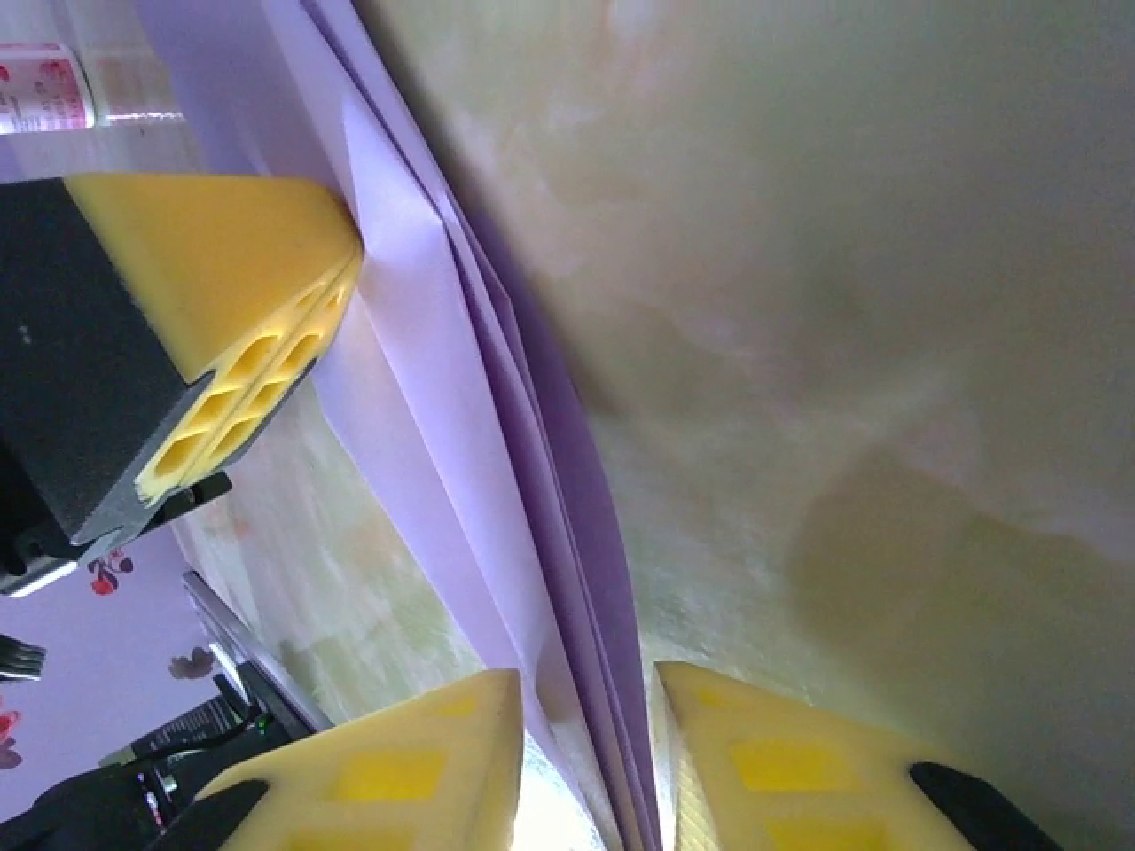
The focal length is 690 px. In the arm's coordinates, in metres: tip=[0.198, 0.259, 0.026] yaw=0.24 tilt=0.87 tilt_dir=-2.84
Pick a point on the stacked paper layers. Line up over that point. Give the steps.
Stacked paper layers: pixel (444, 355)
Going straight down, the gripper lands at: (604, 683)
Offset right in the picture ≈ -0.038 m
Offset up in the picture ≈ 0.037 m
Picture right, in the arm's axes = (cos(yaw), sin(yaw)) = (cos(0.24), sin(0.24)) = (0.971, 0.238)
Picture up, in the arm's axes = (-sin(yaw), cos(yaw)) = (-0.238, 0.971)
Move = offset right × picture right + offset up × picture up = -0.038 × (0.971, 0.238) + 0.037 × (-0.238, 0.971) = (-0.046, 0.027) m
Target = tip + move = (0.198, 0.259) + (-0.046, 0.027) = (0.152, 0.286) m
Distance to move = √((-0.046)² + 0.027²) = 0.053 m
Already lined up (within 0.02 m)? 0.053 ≥ 0.02, so no
